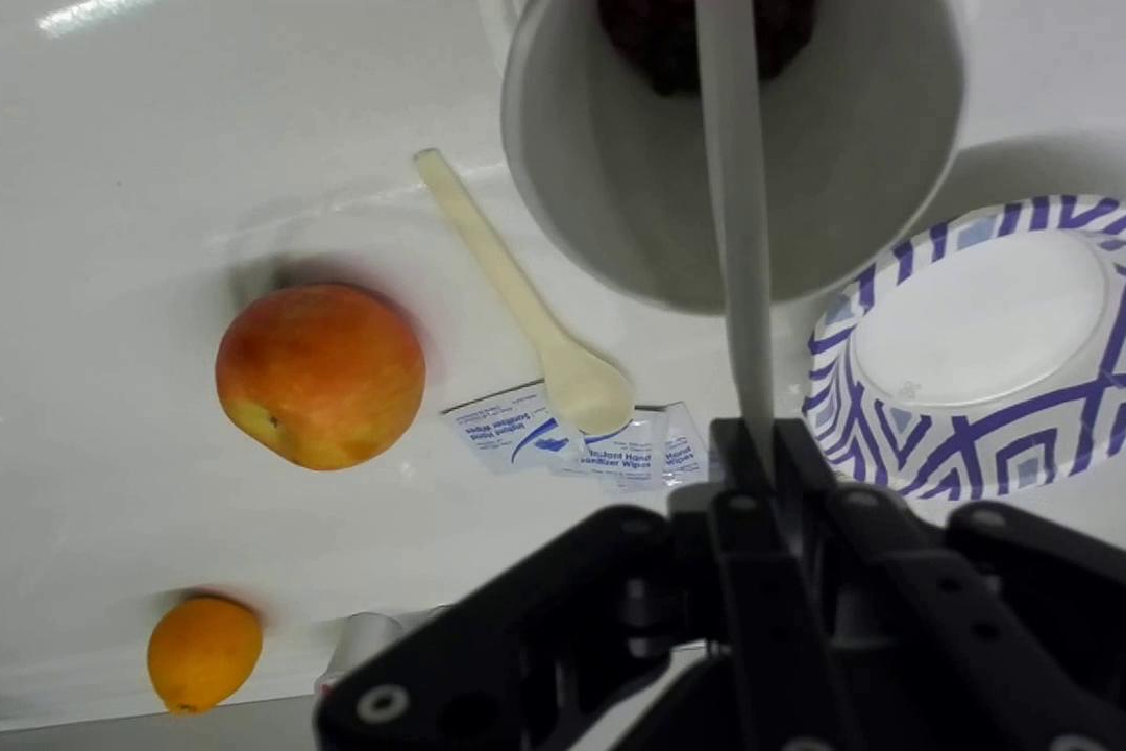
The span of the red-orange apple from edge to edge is 0.074 metres.
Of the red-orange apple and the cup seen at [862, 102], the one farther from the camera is the red-orange apple.
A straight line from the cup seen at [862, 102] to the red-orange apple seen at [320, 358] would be 0.199 metres long.
